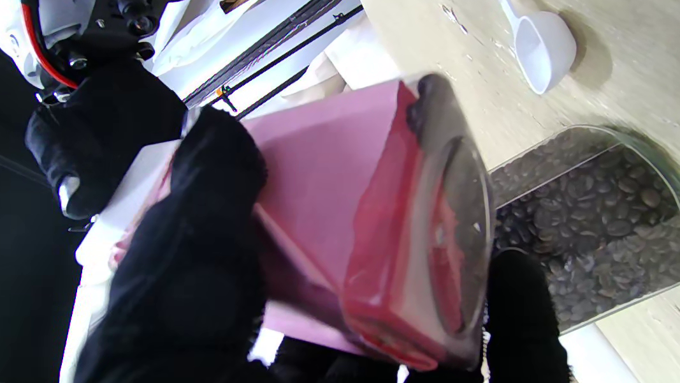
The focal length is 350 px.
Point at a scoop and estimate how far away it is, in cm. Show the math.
Position in the image: (543, 36)
Edge pixels: (513, 43), (566, 25)
Size in the image = √((566 - 513)² + (43 - 25)²) = 56 px
True size ≈ 3.5 cm
Depth = focal length × true size / size in the image = 350 × 3.5 / 56 = 21.9 cm
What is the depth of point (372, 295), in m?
0.069
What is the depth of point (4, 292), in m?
2.030
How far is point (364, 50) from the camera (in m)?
1.009
